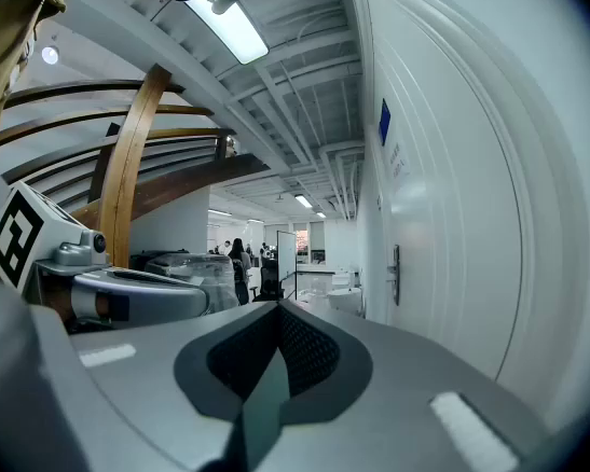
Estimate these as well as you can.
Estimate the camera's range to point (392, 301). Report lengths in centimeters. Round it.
It's about 94 cm away.
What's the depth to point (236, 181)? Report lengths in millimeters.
Its depth is about 2751 mm.
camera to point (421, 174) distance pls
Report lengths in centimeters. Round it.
Roughly 47 cm from the viewpoint.
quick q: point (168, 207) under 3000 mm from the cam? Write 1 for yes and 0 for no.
1
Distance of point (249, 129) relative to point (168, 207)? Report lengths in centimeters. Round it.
~166 cm
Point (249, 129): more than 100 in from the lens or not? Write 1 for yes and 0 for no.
0
